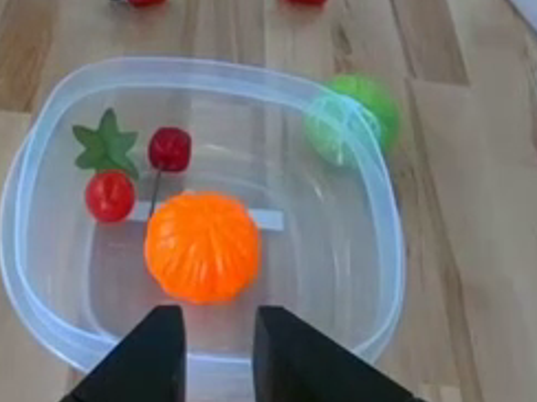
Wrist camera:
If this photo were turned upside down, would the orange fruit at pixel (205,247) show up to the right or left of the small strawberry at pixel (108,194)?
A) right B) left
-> B
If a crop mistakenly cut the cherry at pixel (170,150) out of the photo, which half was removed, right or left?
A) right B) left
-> B
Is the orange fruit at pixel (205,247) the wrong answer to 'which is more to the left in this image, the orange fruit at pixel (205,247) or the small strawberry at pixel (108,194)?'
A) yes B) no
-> A
